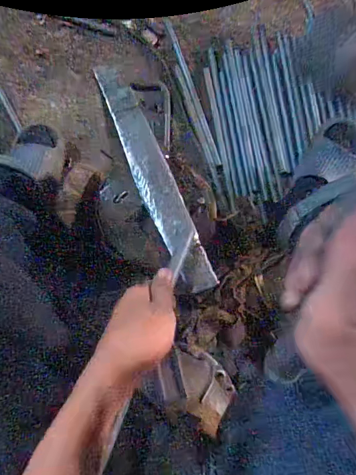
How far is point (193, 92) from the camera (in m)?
0.808
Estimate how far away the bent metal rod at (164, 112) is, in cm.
81.3
